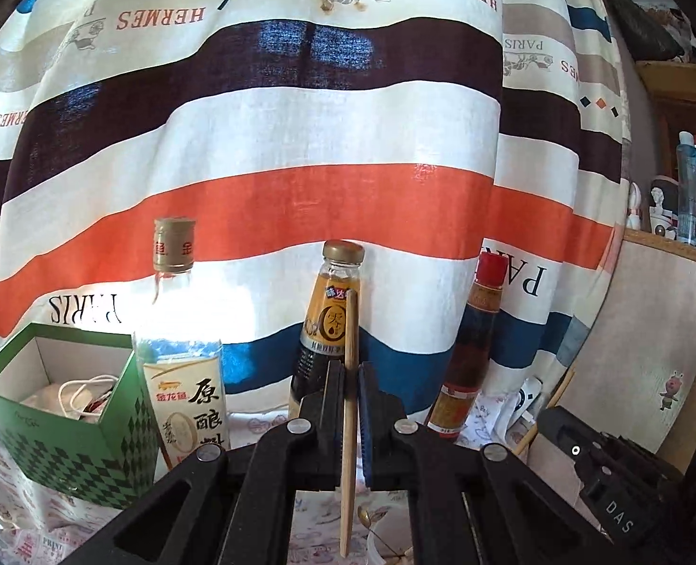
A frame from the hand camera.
Prompt: Can you tell how far the small gold spoon at (365, 515) is from the camera?
Response: Depth: 233 mm.

Prompt: Looking at this photo, what's the depth of point (186, 145)?
Response: That's 173 mm.

Prompt: depth from camera for point (268, 353)
Response: 261 mm, roughly.

Prompt: Give the range difference of point (372, 264) relative to point (458, 237).
Response: 43 mm behind.

Prompt: Please report the distance between the lens and point (449, 285).
Response: That's 205 mm.

Prompt: I'm checking: point (134, 274) further than 90 mm from the camera?
Response: Yes.

Prompt: distance camera point (152, 435)
Response: 225 mm, roughly.

